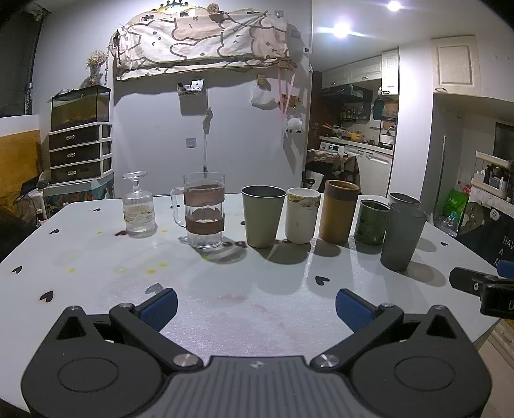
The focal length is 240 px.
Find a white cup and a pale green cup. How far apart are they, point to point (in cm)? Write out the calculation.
White cup: pixel (302, 215), depth ≈ 43.4 cm
Pale green cup: pixel (263, 220), depth ≈ 42.1 cm
Gap in the image plane ≈ 7.2 cm
Depth gap = 43.4 - 42.1 = 1.3 cm
Total distance = √(gap in the image plane² + depth gap²) = √(7.2² + 1.3²) = 7.3 cm
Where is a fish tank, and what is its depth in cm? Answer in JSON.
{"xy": [81, 111], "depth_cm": 82.8}
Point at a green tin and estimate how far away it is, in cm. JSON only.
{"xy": [373, 222], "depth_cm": 46.4}
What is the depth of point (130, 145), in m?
1.134
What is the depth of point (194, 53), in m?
0.954
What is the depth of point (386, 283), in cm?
35.5
